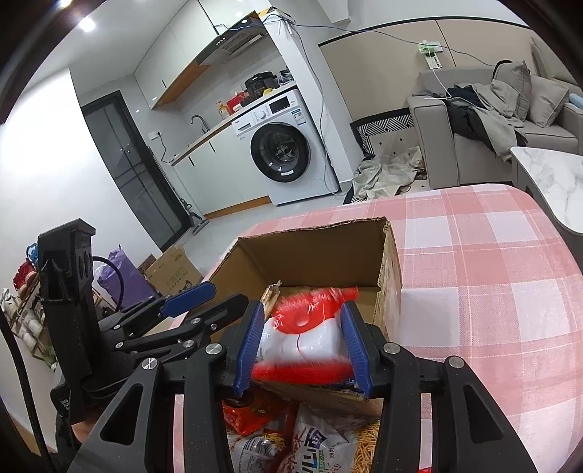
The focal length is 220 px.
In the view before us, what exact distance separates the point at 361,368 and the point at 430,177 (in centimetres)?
136.3

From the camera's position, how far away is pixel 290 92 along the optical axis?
124.7 cm

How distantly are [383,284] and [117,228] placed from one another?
6.040 ft

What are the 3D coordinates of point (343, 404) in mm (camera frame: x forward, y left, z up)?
(107, -24, -89)

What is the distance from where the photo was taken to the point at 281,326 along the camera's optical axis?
0.10 m

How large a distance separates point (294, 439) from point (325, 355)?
0.11 metres

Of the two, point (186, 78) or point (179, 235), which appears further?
point (179, 235)

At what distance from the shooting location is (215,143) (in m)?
1.86

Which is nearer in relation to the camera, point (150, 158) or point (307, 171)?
point (307, 171)

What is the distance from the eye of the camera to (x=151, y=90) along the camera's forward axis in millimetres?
1686

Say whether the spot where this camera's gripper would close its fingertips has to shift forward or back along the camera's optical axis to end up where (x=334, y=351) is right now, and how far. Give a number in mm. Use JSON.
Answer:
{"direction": "back", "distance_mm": 39}

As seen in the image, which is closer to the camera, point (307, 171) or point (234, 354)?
point (234, 354)

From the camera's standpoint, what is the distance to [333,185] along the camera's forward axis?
65.05 inches

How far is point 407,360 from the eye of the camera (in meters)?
0.06

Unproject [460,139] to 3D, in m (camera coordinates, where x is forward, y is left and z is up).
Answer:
(0.856, -0.836, 0.595)

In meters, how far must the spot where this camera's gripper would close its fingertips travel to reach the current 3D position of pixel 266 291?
0.15

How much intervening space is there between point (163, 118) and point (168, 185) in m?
0.92

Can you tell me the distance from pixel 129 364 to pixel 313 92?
161.6 cm

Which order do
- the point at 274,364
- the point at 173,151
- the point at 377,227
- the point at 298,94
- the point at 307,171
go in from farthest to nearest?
1. the point at 173,151
2. the point at 307,171
3. the point at 298,94
4. the point at 377,227
5. the point at 274,364

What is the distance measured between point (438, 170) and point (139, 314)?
139.6 cm

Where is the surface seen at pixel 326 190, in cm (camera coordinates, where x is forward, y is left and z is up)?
(169.1, -18.9, 47.6)

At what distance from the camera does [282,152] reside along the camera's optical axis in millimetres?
1716

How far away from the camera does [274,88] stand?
1428 millimetres

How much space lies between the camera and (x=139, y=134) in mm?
1834

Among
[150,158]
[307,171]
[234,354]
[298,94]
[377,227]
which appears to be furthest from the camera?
[150,158]

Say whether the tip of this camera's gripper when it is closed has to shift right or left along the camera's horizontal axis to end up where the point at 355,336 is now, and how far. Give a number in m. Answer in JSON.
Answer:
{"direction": "right", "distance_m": 0.020}

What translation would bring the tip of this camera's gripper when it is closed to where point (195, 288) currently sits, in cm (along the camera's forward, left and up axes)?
(6.5, 10.3, 0.2)
